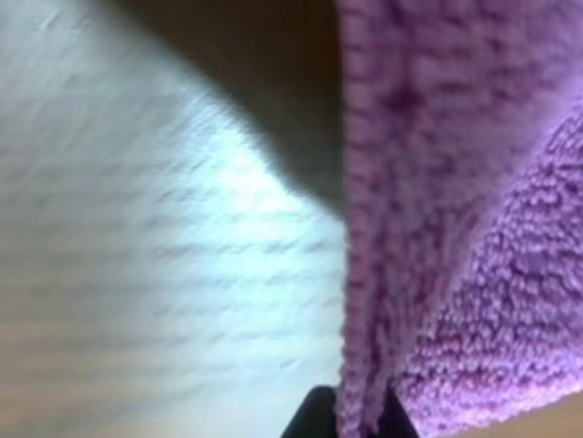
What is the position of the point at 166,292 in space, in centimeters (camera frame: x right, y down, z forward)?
(-2.2, 1.3, 11.7)

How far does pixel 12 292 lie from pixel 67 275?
1.1 centimetres

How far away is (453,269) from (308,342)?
41 mm

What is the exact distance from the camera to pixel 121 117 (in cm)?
9.2

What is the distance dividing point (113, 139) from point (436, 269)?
0.05 meters

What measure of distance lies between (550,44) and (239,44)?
0.04 m

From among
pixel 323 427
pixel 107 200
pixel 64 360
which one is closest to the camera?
pixel 323 427

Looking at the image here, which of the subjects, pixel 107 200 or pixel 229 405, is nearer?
pixel 107 200

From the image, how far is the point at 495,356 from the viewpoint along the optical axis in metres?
0.11

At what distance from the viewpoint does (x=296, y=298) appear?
4.77 inches

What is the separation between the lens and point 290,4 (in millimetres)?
81

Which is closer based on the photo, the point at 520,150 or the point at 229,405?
the point at 520,150

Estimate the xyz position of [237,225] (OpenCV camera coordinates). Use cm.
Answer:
(-0.9, 0.1, 10.7)

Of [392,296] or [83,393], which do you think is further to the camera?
[83,393]

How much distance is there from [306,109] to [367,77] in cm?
1.5

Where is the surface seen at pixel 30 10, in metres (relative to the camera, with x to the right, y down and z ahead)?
(-0.032, -0.026, 0.081)

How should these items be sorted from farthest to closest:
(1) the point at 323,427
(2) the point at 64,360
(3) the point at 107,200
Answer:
(2) the point at 64,360 → (3) the point at 107,200 → (1) the point at 323,427

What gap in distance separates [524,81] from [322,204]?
3.8 centimetres

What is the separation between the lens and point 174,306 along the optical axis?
0.12m

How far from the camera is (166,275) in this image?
0.374ft

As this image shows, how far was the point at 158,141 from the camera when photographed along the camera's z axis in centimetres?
9.5

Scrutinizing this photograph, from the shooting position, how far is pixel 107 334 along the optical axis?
0.406 ft

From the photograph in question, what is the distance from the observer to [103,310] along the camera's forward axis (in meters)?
0.12
